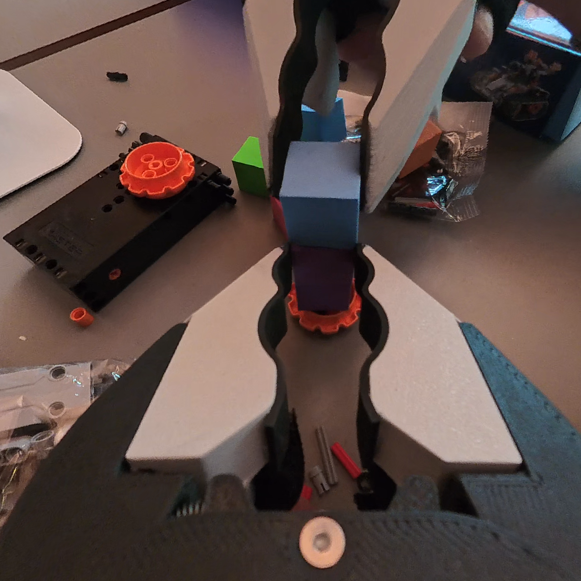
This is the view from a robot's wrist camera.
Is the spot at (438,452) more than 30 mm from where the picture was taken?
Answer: yes
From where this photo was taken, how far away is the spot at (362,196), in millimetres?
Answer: approx. 117 mm
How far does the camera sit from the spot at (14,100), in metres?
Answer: approx. 0.310 m
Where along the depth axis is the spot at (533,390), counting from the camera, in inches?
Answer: approx. 2.8 in
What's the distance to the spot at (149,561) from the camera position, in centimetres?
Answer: approx. 5.0 cm
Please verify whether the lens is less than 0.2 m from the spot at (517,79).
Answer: no
